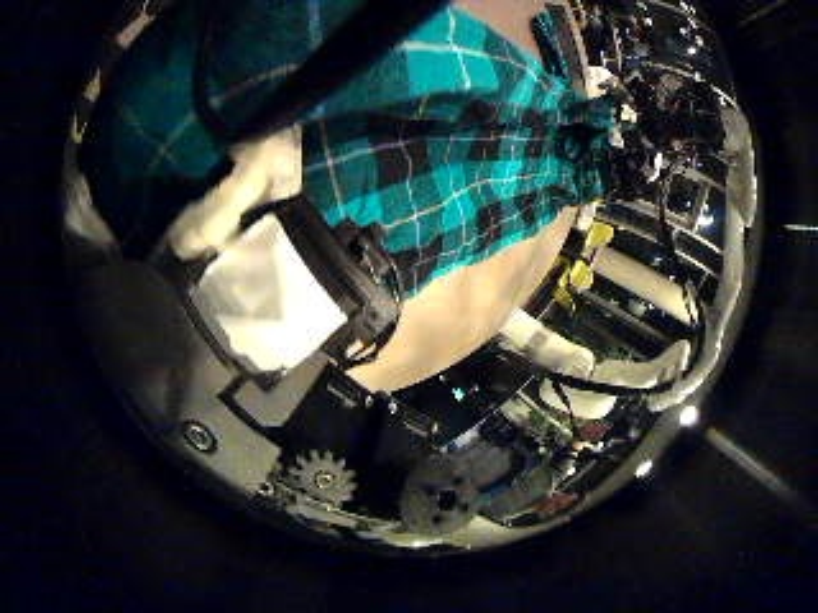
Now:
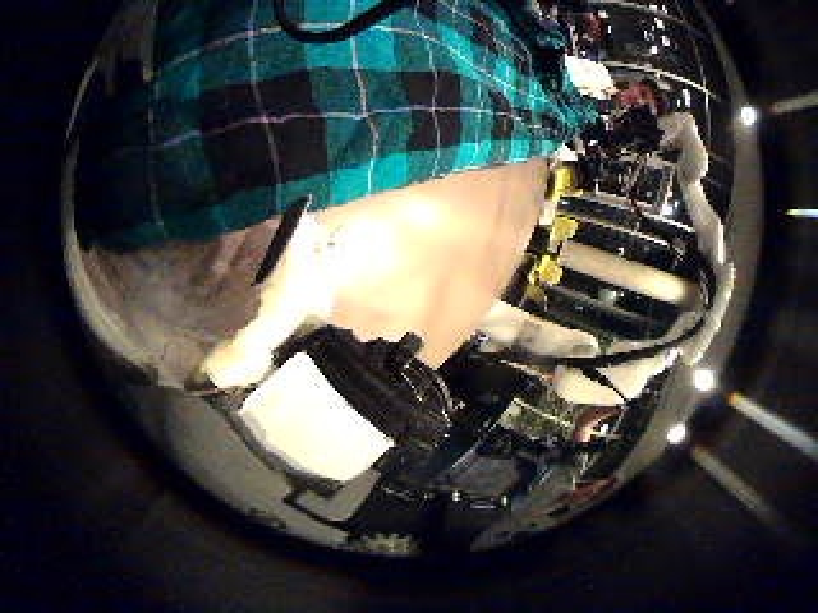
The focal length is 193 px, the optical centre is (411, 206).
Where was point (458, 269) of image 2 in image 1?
[487, 298]
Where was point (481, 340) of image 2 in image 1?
[501, 340]
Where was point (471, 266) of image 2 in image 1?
[496, 295]
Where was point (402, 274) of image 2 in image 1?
[454, 306]
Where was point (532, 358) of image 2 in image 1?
[537, 362]
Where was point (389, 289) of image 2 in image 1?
[446, 314]
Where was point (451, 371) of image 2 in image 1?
[472, 362]
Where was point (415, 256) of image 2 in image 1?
[462, 296]
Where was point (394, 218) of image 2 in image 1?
[454, 282]
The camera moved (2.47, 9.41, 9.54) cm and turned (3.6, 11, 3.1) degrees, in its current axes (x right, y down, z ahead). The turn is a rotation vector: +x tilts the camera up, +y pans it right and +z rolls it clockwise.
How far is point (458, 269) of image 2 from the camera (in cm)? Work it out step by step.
Same point in image 1: (487, 298)
Lens distortion: too large to triangulate
Estimated depth ≈ 19.5 cm
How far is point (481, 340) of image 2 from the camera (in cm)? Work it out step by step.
Same point in image 1: (501, 340)
Lens distortion: too large to triangulate
Estimated depth ≈ 45.0 cm
